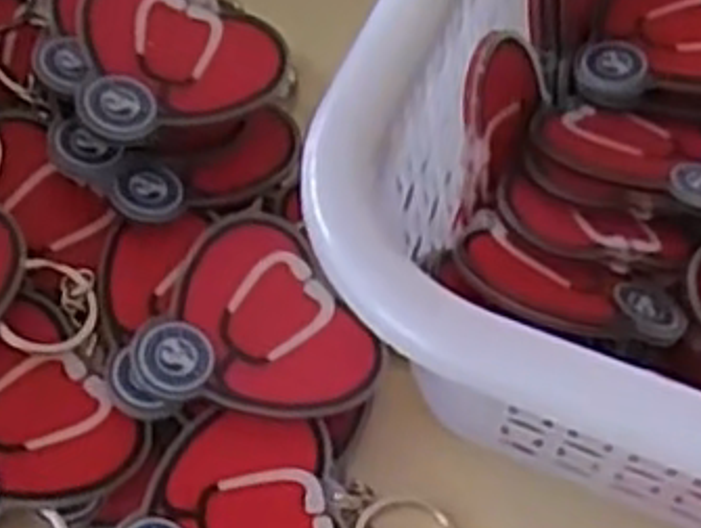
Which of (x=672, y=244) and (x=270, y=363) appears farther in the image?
(x=672, y=244)

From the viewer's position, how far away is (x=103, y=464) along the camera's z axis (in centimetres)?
26.9

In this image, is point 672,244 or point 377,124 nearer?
point 377,124

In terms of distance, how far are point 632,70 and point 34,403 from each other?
175 millimetres

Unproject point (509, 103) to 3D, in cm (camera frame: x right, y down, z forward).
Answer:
(3.9, -3.9, 30.9)

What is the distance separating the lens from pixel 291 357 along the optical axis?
27.7 centimetres

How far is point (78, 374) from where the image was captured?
0.895 feet

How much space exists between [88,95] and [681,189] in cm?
14.4

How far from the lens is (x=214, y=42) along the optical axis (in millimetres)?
305

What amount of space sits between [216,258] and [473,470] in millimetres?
78

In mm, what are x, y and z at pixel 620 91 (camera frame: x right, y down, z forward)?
(69, -44, 325)

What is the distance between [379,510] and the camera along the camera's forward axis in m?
0.278

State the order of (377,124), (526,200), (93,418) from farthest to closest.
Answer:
(526,200)
(93,418)
(377,124)

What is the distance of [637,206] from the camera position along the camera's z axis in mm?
304

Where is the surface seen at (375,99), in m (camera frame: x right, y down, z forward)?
(0.005, -0.032, 0.245)

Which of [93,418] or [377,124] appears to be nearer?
[377,124]

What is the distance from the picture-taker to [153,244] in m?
0.289

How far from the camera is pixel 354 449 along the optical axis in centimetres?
28.6

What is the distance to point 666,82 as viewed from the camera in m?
0.323

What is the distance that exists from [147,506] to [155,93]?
97 millimetres

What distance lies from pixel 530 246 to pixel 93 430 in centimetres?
11.0

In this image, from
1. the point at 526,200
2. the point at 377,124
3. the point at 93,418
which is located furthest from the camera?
the point at 526,200

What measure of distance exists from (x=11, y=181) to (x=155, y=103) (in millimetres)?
40
